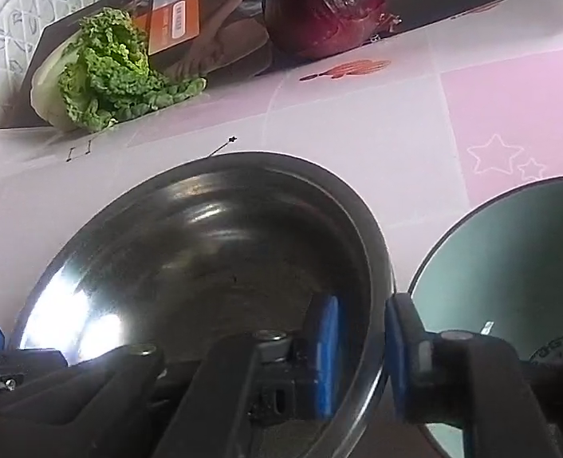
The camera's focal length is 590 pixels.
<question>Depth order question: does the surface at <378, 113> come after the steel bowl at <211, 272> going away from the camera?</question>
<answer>Yes</answer>
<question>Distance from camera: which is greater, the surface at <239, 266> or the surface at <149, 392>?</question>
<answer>surface at <239, 266></answer>
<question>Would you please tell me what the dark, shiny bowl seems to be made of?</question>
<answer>It seems to be made of metal.</answer>
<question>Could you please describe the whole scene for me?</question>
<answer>A robot gripper with blue-lined jaws is holding or reaching around the rim of a shiny metal bowl on a pink and white patterned surface. A pale green bowl sits to the right. Leafy green produce and a round, dark red object lie near the top of the view.</answer>
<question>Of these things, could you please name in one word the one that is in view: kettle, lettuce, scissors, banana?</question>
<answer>Lettuce</answer>
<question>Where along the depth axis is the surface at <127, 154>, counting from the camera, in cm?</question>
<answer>37.6</answer>
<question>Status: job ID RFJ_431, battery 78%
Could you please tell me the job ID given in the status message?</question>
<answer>The job ID is RFJ_431.</answer>
